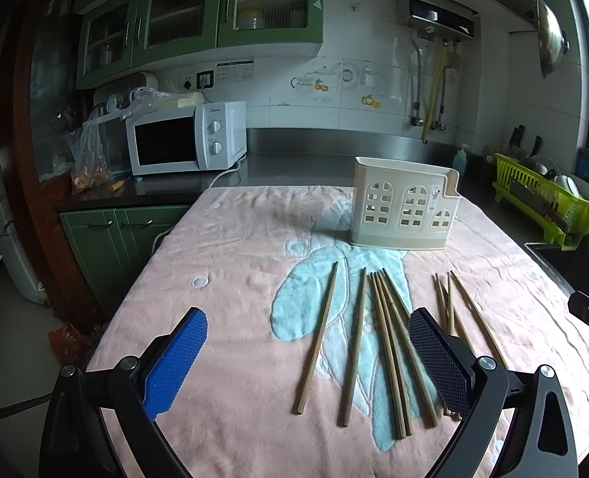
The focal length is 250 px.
- camera-to-point x=429, y=97 minus camera-to-point x=281, y=190, in cm?
- 31.4 cm
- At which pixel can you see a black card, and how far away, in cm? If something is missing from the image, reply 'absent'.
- absent
- How far back from the lens is the brown wooden chopsticks at x=358, y=346, in cm? If something is missing from the image, reply 'absent'.
- 24.6 cm
- Compare point x=302, y=63 with point x=380, y=218: which one is closer to the camera?
- point x=380, y=218
